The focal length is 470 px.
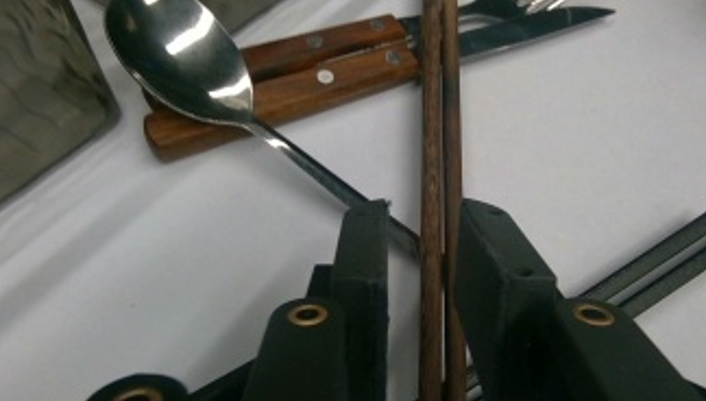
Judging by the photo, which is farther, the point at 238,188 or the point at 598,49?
the point at 598,49

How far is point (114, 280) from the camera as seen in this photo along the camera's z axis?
0.133 metres

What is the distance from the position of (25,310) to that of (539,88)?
188 mm

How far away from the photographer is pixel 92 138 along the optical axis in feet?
0.515

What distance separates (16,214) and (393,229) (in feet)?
0.361

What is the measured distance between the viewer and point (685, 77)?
20.0cm

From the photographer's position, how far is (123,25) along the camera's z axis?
14.0cm

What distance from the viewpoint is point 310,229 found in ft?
0.479

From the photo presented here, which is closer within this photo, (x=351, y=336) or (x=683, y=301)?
(x=351, y=336)

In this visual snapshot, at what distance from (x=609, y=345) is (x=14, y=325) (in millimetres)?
138

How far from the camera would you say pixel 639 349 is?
57 millimetres

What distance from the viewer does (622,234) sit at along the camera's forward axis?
0.153 metres

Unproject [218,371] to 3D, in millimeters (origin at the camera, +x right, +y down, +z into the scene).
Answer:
(-34, 44, 122)

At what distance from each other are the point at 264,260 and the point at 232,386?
0.076m

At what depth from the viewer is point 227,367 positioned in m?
0.123

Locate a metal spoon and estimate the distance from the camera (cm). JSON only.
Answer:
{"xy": [186, 59], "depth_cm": 14.6}

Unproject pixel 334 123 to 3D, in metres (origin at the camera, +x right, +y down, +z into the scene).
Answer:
(-0.006, -0.027, 0.170)

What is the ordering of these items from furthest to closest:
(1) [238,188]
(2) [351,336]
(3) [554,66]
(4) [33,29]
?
(3) [554,66], (1) [238,188], (4) [33,29], (2) [351,336]
